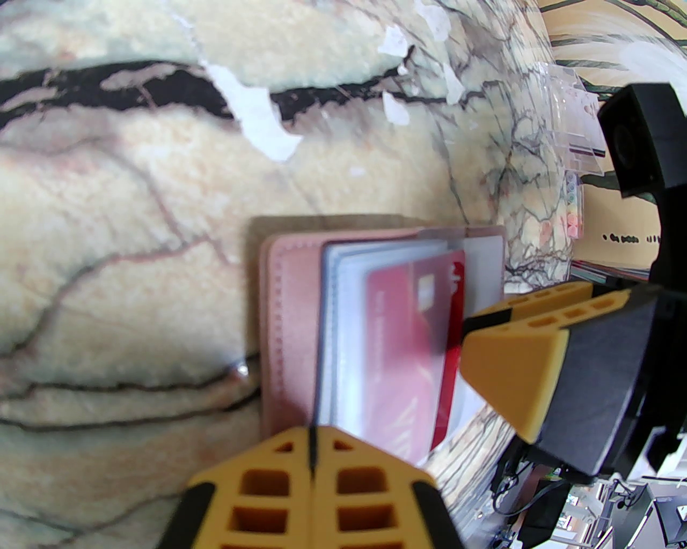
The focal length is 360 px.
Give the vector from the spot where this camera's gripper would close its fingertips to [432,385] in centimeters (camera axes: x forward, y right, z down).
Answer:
(3.1, 5.0, 0.0)

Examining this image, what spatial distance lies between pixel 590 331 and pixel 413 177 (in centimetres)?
8.0

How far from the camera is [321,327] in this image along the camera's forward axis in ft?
0.29

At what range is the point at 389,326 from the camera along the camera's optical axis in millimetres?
102

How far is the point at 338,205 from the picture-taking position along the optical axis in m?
0.10

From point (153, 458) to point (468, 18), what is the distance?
0.831 ft

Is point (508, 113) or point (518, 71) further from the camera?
point (518, 71)

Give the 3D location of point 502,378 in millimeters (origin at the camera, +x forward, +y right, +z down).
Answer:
(94, 58, 35)

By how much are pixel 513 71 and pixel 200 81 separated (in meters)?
0.27

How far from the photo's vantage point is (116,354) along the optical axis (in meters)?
0.06

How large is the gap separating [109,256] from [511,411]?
4.43 inches

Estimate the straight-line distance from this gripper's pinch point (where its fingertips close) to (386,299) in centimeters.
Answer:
4.5

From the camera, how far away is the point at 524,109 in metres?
0.23

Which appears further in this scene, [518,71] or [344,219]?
[518,71]

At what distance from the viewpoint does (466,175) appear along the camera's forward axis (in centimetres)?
15.2

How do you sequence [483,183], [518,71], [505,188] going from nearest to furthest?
[483,183] → [505,188] → [518,71]

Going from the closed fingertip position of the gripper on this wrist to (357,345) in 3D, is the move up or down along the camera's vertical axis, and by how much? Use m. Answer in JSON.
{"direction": "up", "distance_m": 0.024}

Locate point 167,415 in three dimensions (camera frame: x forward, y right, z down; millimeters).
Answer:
(70, -32, 34)

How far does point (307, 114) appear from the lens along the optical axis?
89 millimetres

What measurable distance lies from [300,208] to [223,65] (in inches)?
1.61

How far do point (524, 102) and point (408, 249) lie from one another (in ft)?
0.77

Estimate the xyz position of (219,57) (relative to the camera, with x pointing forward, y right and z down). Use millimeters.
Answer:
(70, -21, -47)

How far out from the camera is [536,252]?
25.8 cm

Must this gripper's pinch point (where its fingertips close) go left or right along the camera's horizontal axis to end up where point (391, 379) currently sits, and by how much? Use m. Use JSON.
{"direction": "right", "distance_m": 0.030}

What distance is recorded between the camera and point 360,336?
94 mm

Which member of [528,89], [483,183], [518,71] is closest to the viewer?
[483,183]

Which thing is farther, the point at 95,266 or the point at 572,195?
the point at 572,195
